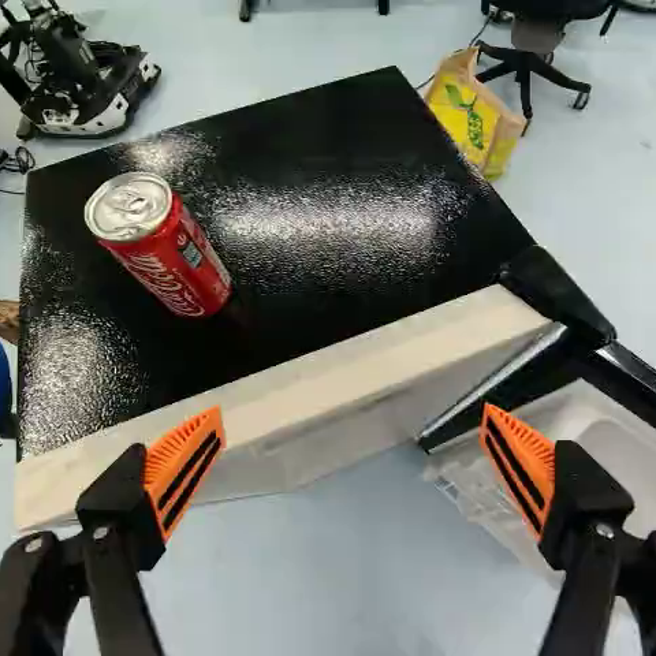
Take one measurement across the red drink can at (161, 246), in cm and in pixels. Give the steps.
Actual size ≈ 5.8 cm
Endpoints: (133, 275), (192, 216)
Size in the image = sqrt((192 - 133)^2 + (275 - 216)^2) = 83 px
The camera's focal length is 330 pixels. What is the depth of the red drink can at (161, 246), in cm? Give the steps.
Depth = focal length * actual size / size in the image = 330 * 5.8 / 83 = 23.1 cm
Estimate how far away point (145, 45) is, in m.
1.981
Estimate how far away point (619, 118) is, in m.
1.559
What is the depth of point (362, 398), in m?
0.254
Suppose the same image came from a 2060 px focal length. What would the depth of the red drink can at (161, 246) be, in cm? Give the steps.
Depth = focal length * actual size / size in the image = 2060 * 5.8 / 83 = 144.0 cm
